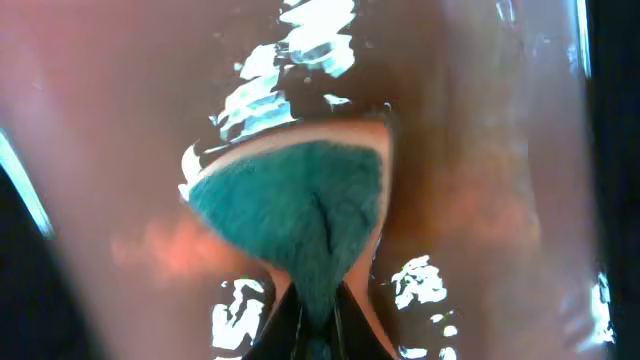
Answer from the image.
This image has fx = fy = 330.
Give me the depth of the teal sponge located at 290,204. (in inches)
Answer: ~3.4 inches
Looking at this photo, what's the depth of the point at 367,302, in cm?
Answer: ~10.5 centimetres
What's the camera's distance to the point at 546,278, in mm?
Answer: ~108 millimetres
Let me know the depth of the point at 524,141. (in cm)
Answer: ~9.7 centimetres
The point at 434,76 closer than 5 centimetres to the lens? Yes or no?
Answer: No
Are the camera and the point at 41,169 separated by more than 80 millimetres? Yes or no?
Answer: Yes
